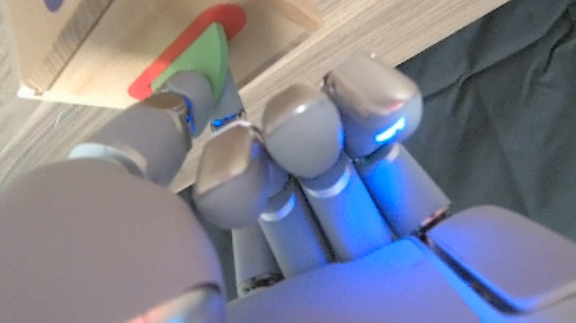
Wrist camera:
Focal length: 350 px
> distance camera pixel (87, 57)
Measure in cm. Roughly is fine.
around 13 cm
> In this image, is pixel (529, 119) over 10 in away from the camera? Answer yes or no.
yes
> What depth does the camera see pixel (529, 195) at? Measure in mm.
around 426 mm
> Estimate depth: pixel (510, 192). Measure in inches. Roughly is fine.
around 17 in
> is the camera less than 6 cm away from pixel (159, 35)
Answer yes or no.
no
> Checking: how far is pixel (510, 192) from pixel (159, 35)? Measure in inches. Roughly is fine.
around 18 in
